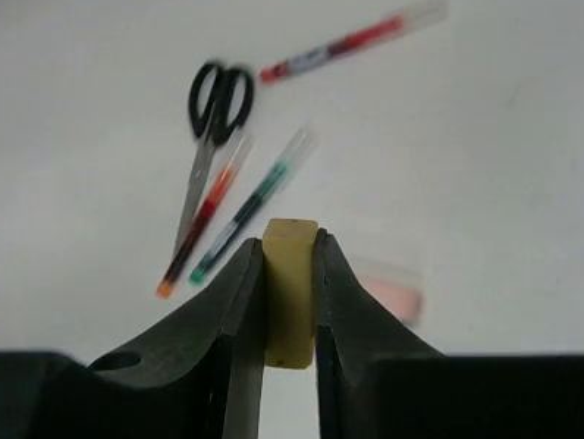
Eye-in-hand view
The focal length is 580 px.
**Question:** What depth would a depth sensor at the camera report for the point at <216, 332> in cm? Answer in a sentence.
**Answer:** From where the picture was taken, the point at <216, 332> is about 8.8 centimeters away.

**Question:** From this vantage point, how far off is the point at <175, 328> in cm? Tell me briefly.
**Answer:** The point at <175, 328> is at a depth of 9.0 centimeters.

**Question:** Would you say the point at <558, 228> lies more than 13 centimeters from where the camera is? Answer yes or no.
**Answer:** Yes

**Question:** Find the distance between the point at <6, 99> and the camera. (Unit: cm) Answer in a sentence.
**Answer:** The distance between the camera and the point at <6, 99> comes out to 66.4 centimeters.

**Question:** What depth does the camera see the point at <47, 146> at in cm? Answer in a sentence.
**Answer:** From the lens, the point at <47, 146> is about 59.1 centimeters away.

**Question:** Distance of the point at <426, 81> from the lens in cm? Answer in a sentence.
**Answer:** Looking through the camera, the point at <426, 81> is about 32.6 centimeters away.

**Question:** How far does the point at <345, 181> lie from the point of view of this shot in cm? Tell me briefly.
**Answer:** The camera depth at the point at <345, 181> is 35.5 centimeters.

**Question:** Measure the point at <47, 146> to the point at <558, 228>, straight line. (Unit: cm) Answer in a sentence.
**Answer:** Taking depth into account, the point at <47, 146> and the point at <558, 228> are 49.7 centimeters apart.

